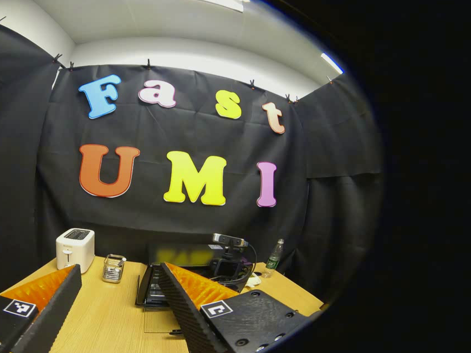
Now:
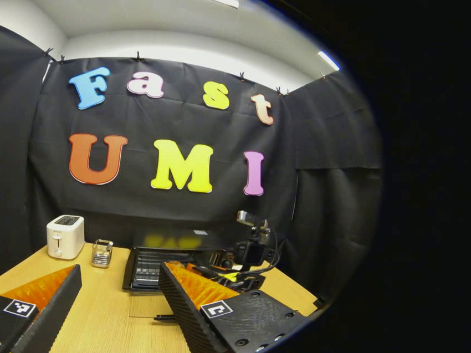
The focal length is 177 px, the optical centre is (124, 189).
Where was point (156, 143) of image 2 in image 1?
[169, 154]
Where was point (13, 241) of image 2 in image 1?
[20, 253]
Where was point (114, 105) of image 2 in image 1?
[126, 114]
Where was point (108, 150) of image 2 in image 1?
[120, 162]
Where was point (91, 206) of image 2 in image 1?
[102, 220]
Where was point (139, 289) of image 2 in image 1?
[153, 305]
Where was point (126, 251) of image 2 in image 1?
[138, 266]
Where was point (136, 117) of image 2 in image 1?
[148, 128]
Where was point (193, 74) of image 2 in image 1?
[204, 82]
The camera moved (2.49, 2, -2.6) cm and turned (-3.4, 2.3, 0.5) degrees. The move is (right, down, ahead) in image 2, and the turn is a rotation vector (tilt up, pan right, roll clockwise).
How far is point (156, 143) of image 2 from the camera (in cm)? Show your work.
Same point in image 1: (169, 154)
Lens distortion: too large to triangulate
Depth by eye ≈ 88.4 cm
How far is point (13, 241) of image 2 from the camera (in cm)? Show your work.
Same point in image 1: (20, 253)
Lens distortion: too large to triangulate
Depth by eye ≈ 75.7 cm
